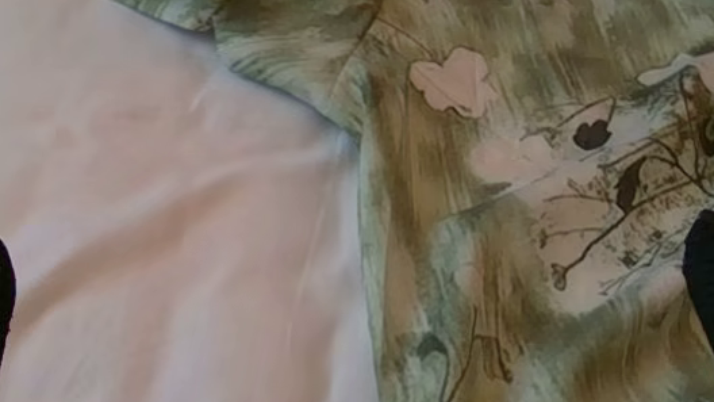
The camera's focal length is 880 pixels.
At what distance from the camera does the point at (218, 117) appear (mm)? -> Close to 398 millimetres.
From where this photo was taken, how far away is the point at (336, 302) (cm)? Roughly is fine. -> It's roughly 34 centimetres from the lens.
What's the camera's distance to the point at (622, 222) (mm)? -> The point at (622, 222) sits about 372 millimetres away.
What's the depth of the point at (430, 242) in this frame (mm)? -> It's 357 millimetres away.
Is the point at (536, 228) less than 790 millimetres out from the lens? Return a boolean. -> True
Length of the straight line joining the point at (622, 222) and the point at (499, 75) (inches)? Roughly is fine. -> Roughly 4 inches in a straight line.
